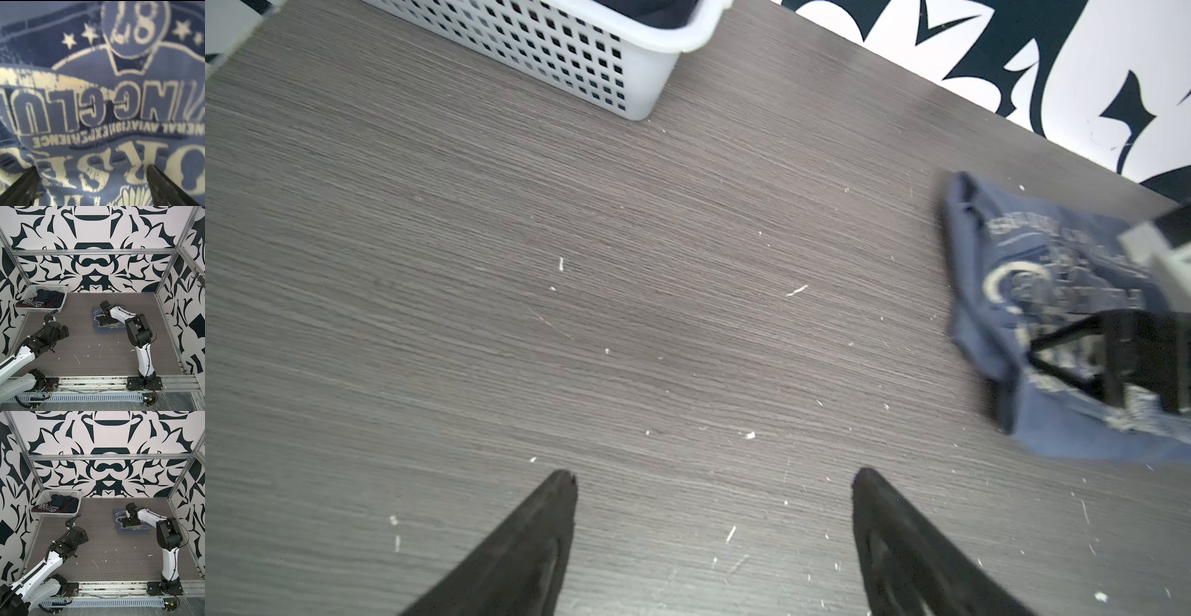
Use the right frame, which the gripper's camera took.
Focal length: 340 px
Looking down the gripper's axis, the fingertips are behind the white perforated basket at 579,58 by 23.1 centimeters.
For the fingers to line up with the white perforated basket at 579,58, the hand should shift 8.9 centimeters to the left.
